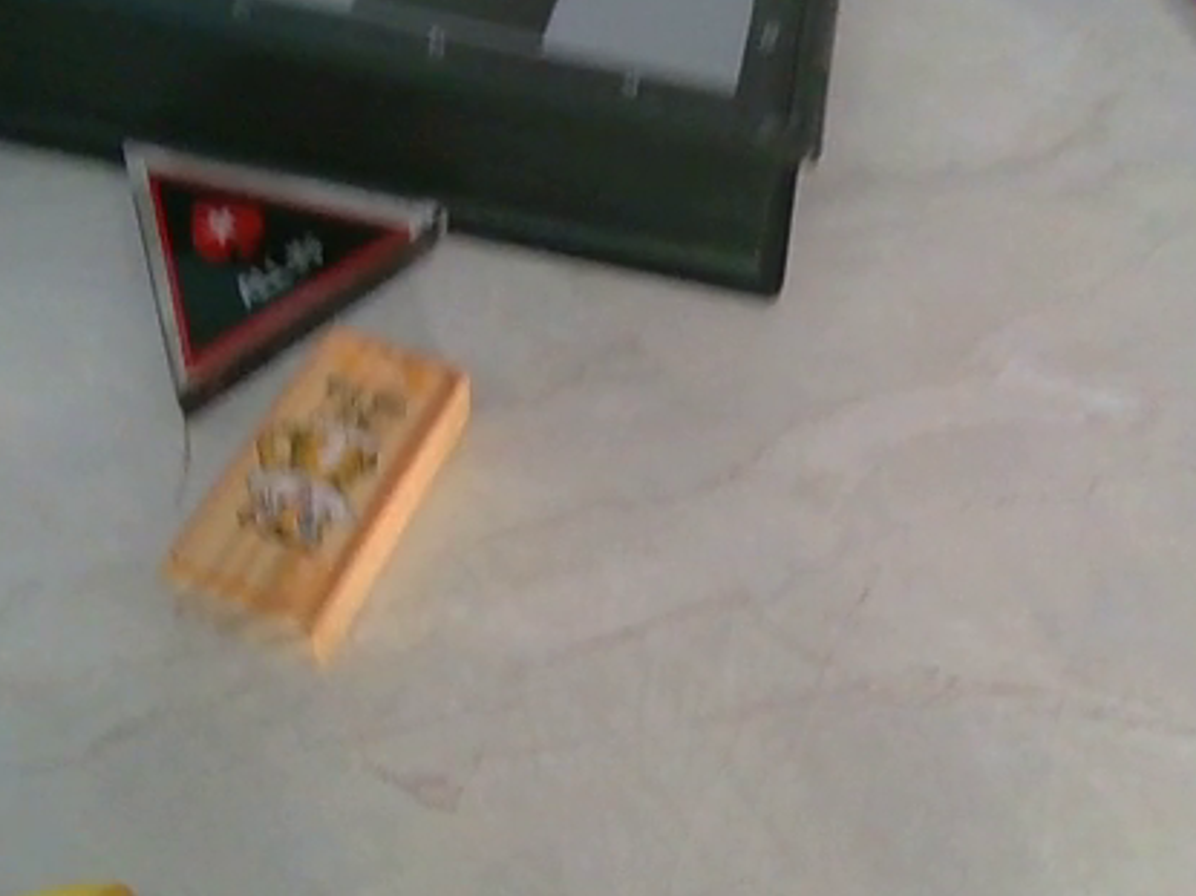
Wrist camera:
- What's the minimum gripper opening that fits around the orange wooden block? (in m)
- roughly 0.031 meters
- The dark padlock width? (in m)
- I'd need a view that shows the dark padlock, and this one doesn't.
